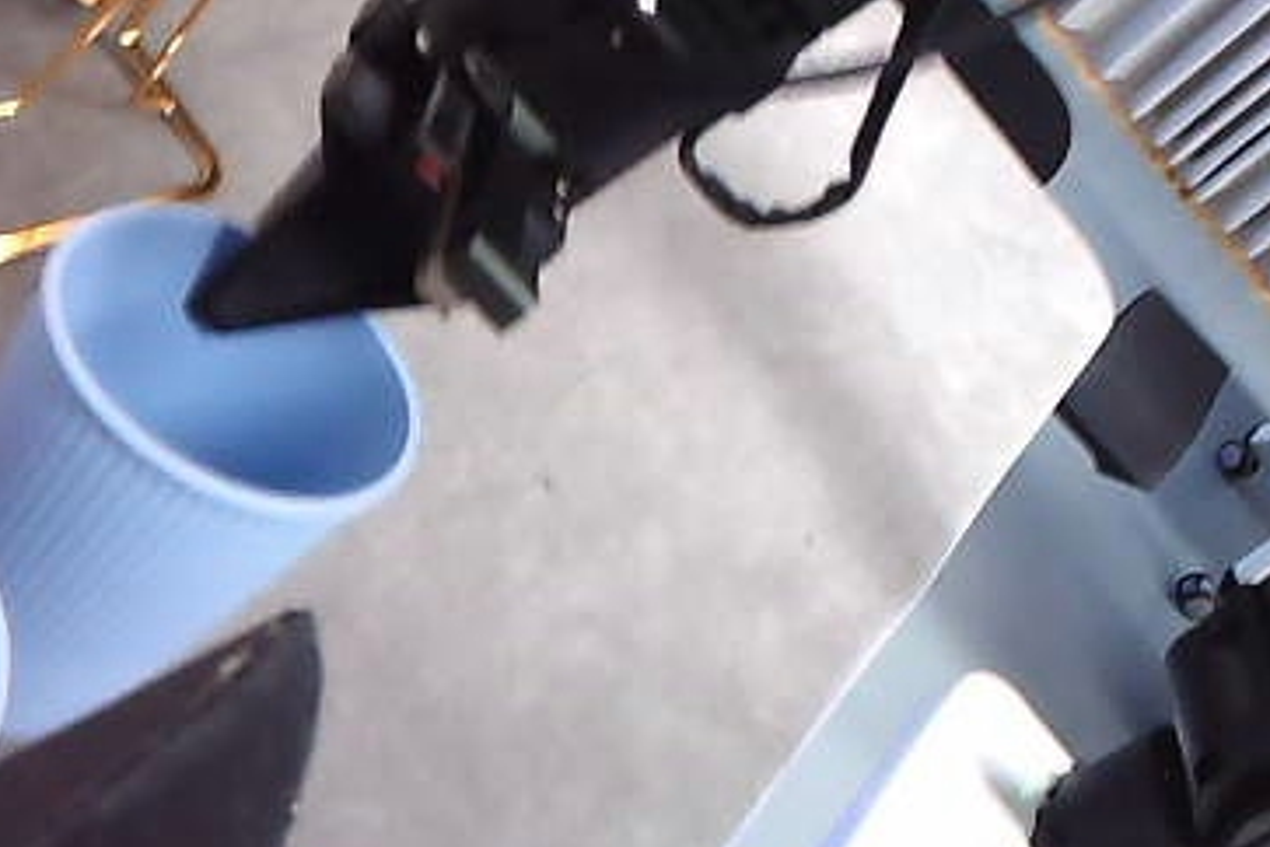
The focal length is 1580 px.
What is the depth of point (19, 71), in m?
0.483
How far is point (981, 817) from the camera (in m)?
0.603
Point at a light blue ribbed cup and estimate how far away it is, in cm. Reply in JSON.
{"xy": [148, 463], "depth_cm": 30.4}
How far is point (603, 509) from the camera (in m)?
0.551
